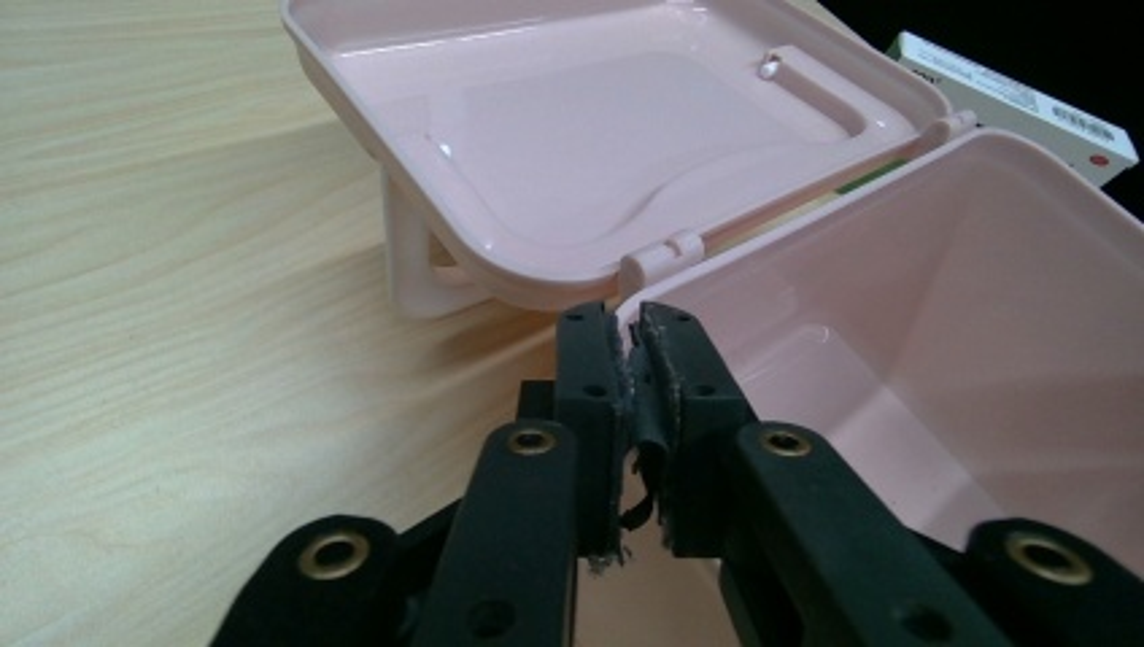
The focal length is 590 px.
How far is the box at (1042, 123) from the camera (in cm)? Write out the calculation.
Actual span ≈ 14.3 cm
Endpoints: (891, 48), (1130, 167)
Span in the image = √((1130 − 891)² + (167 − 48)²) = 267 px
Depth = focal length × actual span ÷ span in the image = 590 × 14.3 ÷ 267 = 31.6 cm
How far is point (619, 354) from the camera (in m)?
0.093
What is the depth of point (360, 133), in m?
0.172
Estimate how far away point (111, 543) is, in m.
0.185
